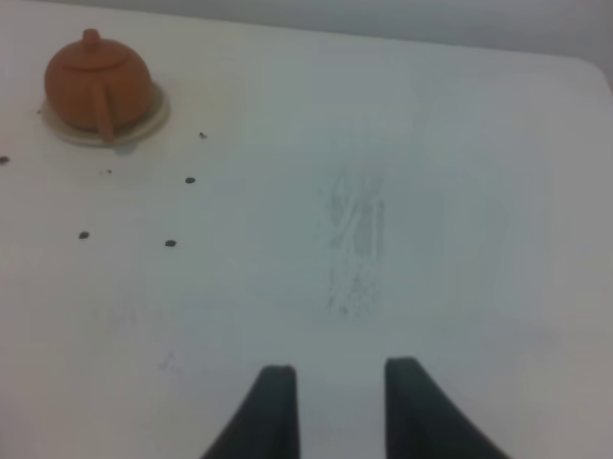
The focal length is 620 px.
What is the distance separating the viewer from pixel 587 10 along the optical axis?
2.254 feet

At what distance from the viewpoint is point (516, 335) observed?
1.390 feet

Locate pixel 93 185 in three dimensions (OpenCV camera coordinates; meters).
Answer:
(-0.169, -0.035, 0.500)

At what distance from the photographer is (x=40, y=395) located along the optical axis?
0.376 m

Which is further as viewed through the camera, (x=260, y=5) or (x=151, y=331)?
(x=260, y=5)

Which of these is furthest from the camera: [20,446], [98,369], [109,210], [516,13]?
[516,13]

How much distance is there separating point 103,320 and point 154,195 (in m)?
0.121

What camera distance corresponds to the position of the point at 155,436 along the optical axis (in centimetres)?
36.2

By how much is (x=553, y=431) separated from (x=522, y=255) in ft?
0.463

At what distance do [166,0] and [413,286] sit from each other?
0.468 m

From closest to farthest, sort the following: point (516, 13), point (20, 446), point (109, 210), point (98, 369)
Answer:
point (20, 446) < point (98, 369) < point (109, 210) < point (516, 13)

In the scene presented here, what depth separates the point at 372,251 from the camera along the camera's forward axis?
469 mm

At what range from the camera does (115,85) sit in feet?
1.711

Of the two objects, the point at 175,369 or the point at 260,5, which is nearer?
the point at 175,369

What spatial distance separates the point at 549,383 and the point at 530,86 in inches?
13.59

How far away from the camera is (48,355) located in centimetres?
39.5

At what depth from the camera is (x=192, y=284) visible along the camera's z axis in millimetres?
438

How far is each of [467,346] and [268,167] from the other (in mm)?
221

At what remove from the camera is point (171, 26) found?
2.209 feet

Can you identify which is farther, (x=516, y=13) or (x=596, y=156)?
(x=516, y=13)

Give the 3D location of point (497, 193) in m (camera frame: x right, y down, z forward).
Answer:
(0.159, -0.030, 0.520)

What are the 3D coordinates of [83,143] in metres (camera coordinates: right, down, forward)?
(-0.188, -0.073, 0.529)

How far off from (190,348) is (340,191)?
18.5cm
